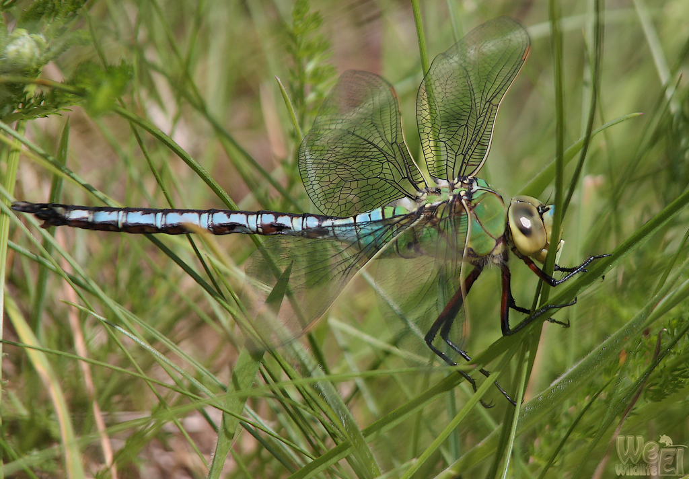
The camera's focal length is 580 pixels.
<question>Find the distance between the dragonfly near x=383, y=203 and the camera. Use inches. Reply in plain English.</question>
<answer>The estimated depth of the dragonfly near x=383, y=203 from the camera is 3.4 inches.</answer>
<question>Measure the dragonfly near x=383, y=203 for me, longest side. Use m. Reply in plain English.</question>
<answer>Along its longest axis, the dragonfly near x=383, y=203 measures 0.074 meters.</answer>
